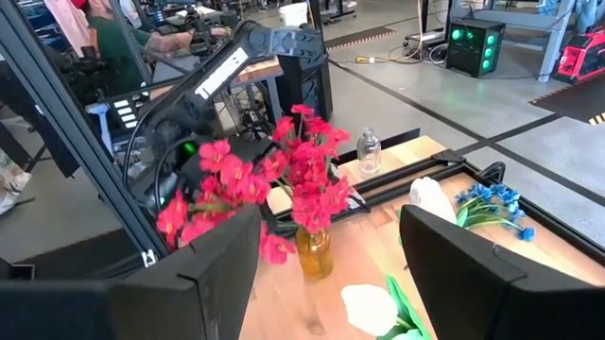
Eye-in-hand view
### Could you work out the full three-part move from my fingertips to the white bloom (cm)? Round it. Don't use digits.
Four centimetres to the right, then twelve centimetres down, then seven centimetres forward.

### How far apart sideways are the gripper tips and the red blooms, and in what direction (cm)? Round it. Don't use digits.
One centimetre to the left.

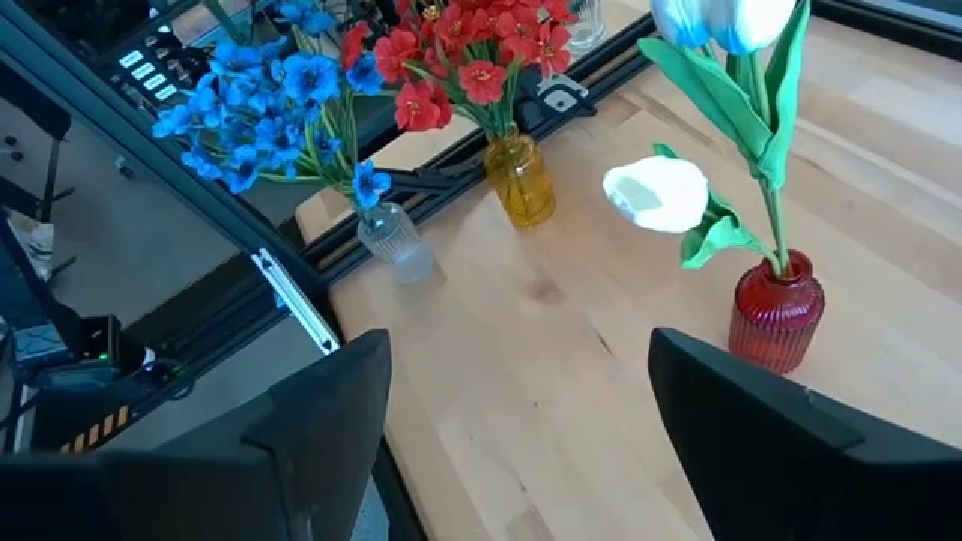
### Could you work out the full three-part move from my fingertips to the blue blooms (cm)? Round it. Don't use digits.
Seventeen centimetres to the left, then five centimetres up, then twenty-eight centimetres forward.

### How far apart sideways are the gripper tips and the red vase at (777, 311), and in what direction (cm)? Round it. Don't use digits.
Twenty centimetres to the right.

